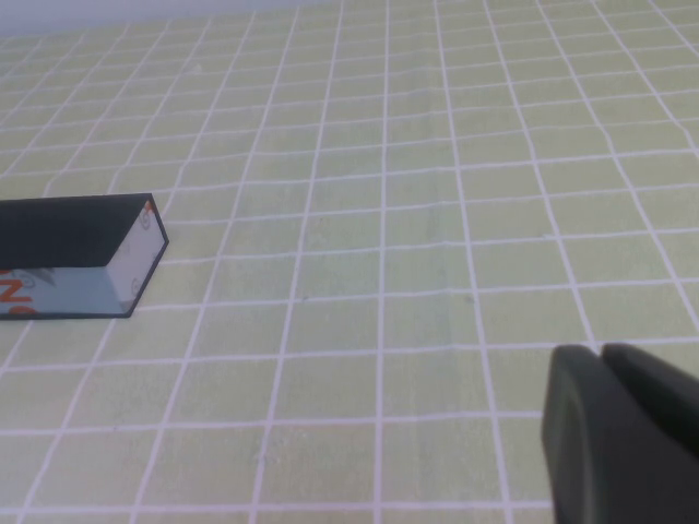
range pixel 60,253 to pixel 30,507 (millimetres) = 132
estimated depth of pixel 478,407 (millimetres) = 287
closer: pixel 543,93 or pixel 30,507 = pixel 30,507
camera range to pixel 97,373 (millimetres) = 334
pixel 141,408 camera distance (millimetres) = 313
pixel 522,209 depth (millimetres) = 385
